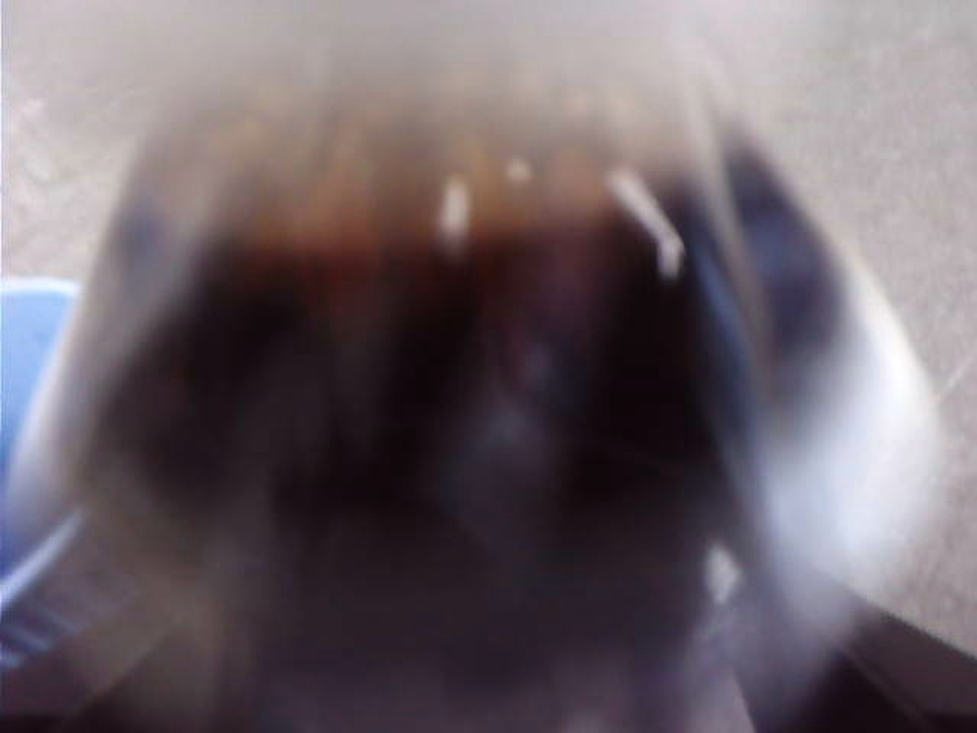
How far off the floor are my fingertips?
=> About 3.6 in.
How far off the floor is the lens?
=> About 8.1 in.
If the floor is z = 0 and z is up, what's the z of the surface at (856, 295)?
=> About 0.0 in.
